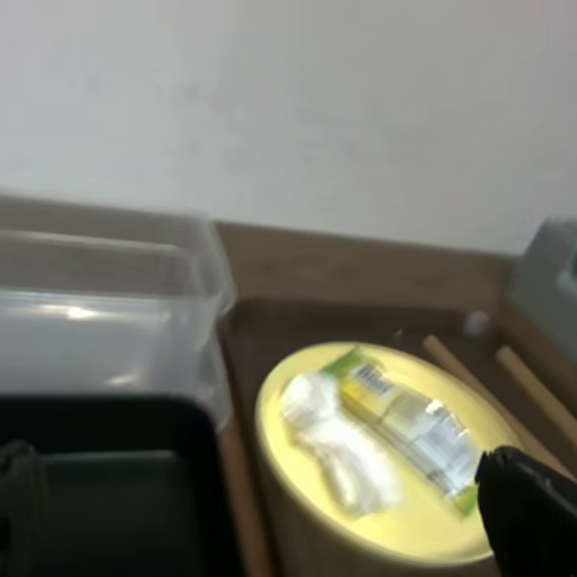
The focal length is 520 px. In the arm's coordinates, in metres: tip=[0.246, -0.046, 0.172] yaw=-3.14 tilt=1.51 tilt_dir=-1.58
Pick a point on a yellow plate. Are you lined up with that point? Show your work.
Yellow plate: pixel (415, 534)
Going straight down, the gripper lands: below the picture
Gap right in the picture ≈ 0.131 m
Gap up in the picture ≈ 0.128 m
Picture right, in the arm's axes = (cos(yaw), sin(yaw)) = (cos(-3.14), sin(-3.14)) = (-1.000, -0.002)
Picture up, in the arm's axes = (-sin(yaw), cos(yaw)) = (0.002, -1.000)
Move = gap right × picture right + gap up × picture up = 0.131 × (-1.000, -0.002) + 0.128 × (0.002, -1.000) = (-0.131, -0.128) m
Target = tip + move = (0.246, -0.046) + (-0.131, -0.128) = (0.115, -0.174) m
Distance to move = √((-0.131)² + (-0.128)²) = 0.183 m
Lined up (within 0.02 m)? 0.183 ≥ 0.02, so no
